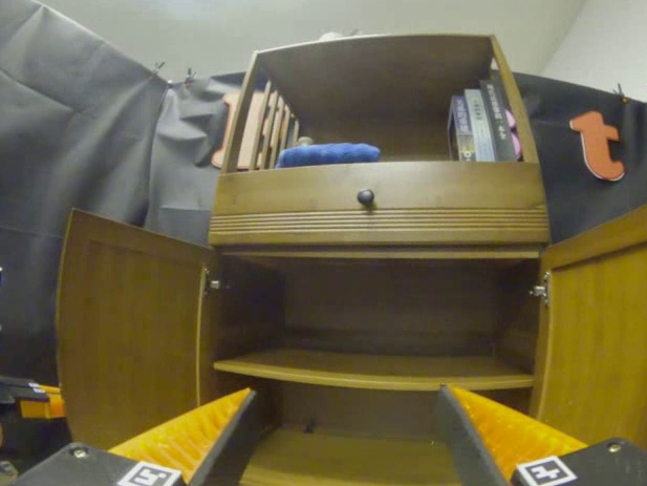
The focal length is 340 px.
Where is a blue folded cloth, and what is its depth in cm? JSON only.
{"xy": [328, 153], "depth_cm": 57.4}
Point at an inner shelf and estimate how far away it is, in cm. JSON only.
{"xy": [370, 370], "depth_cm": 58.0}
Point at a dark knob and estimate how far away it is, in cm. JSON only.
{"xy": [365, 197], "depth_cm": 49.8}
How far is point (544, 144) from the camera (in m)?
0.875
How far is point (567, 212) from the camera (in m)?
0.819
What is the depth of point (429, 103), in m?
0.889
